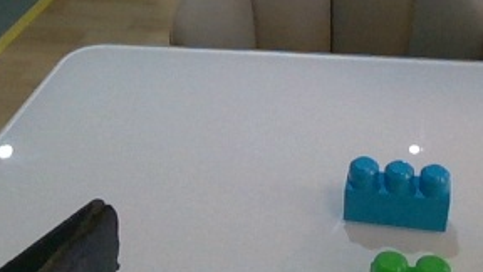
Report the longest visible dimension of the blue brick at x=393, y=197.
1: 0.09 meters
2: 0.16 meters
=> 1: 0.09 meters
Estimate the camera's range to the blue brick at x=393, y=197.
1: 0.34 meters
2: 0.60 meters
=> 2: 0.60 meters
